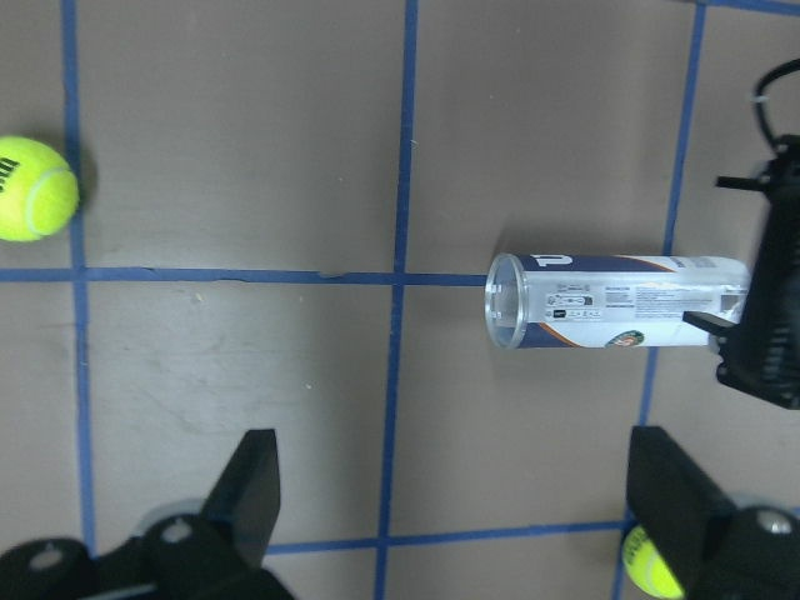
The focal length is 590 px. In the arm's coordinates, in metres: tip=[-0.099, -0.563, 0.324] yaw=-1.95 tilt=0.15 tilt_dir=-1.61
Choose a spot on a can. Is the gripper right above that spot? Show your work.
Can: at (613, 304)
Where the gripper would land: (376, 285)
Gap right in the image ≈ 0.172 m
Gap up in the image ≈ -0.011 m
Image right, in the arm's axes = (cos(yaw), sin(yaw)) = (cos(-1.95), sin(-1.95)) = (-0.370, -0.929)
Image up, in the arm's axes = (-sin(yaw), cos(yaw)) = (0.929, -0.370)
Move = gap right × image right + gap up × image up = 0.172 × (-0.370, -0.929) + (-0.011) × (0.929, -0.370) = (-0.074, -0.156) m
New position = tip + move = (-0.099, -0.563) + (-0.074, -0.156) = (-0.173, -0.719) m
Length of the move = √((-0.074)² + (-0.156)²) = 0.173 m
Lined up (within 0.02 m)? 0.173 ≥ 0.02, so no
